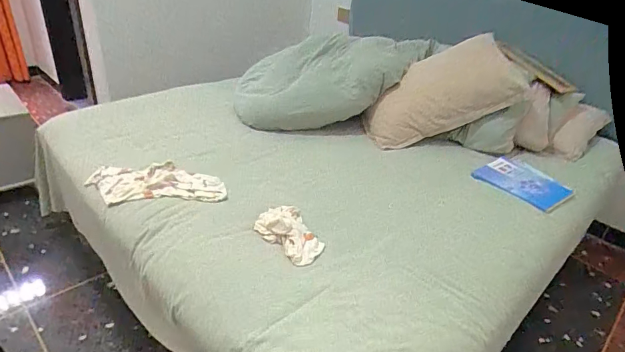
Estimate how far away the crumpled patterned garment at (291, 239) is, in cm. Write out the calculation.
Endpoints: (262, 212), (312, 263)
Physical span ~ 19.1 cm
Span in pixels = sqrt((312 - 262)**2 + (263 - 212)**2) = 71 px
Focal length ~ 400 px
Distance = focal length * physical span / span in pixels = 400 * 19.1 / 71 = 107.6 cm
